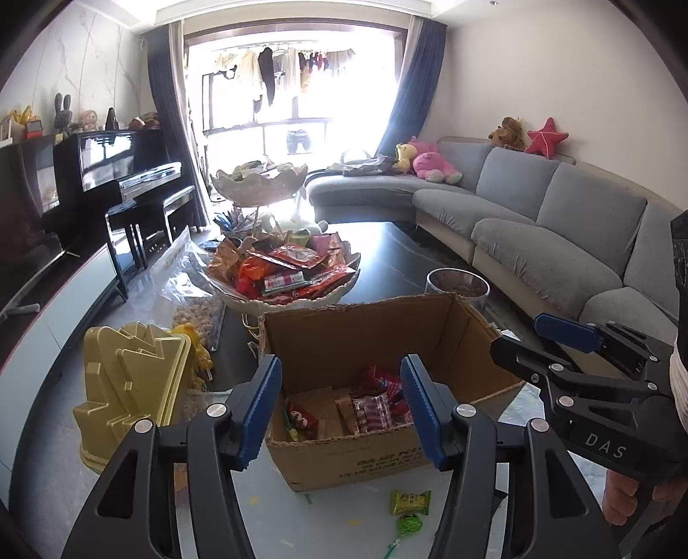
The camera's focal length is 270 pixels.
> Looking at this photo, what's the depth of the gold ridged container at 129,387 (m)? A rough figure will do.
0.18m
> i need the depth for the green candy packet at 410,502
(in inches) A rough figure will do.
8in
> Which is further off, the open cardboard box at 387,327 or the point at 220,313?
the point at 220,313
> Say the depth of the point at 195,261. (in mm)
479mm
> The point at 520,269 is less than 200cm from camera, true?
yes
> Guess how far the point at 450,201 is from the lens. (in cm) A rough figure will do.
141cm
